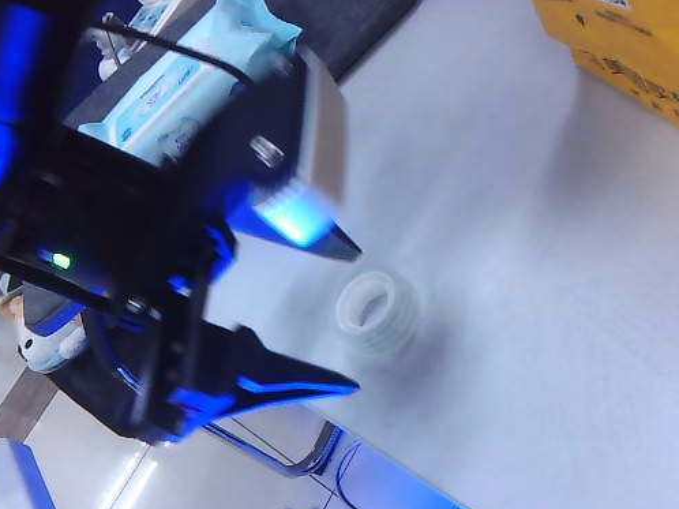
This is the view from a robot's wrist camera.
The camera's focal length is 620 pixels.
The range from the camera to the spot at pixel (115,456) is 169.1 cm.
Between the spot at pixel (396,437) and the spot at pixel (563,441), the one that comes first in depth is the spot at pixel (563,441).
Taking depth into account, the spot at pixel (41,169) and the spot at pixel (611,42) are 22.4 cm apart.
